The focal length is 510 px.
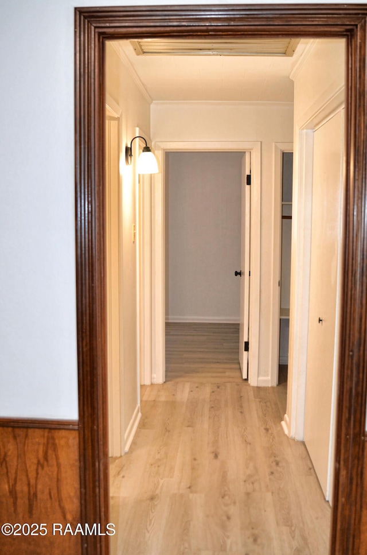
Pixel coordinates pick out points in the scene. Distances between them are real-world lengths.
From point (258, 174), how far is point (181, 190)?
2.75 m

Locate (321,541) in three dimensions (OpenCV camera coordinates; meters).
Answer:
(0.64, 1.23, 2.36)

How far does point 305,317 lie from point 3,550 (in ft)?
7.31

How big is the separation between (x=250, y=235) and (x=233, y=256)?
265cm

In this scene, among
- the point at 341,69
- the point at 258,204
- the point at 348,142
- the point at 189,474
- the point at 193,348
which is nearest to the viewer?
the point at 348,142

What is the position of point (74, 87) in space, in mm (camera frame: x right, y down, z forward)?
(-357, -623, 1664)

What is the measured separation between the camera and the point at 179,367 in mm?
5133

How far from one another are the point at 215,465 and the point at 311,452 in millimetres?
611

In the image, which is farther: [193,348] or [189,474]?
[193,348]

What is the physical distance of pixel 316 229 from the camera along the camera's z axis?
3.11 m

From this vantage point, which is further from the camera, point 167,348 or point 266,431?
point 167,348

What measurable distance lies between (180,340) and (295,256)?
3.02 m

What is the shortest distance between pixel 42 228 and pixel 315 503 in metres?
2.04

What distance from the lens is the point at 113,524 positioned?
2.40 m

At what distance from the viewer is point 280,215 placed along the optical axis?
4465 millimetres

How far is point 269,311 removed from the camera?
456 cm

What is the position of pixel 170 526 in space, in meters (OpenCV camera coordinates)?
(-0.06, 1.22, 2.48)

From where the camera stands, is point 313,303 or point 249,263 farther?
point 249,263

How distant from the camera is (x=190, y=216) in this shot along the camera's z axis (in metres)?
7.12

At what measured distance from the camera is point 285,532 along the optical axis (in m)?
2.43

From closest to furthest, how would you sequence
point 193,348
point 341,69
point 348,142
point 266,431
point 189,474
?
point 348,142, point 341,69, point 189,474, point 266,431, point 193,348

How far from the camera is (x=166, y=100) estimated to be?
14.3 ft

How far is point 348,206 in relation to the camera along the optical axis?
1.68 metres
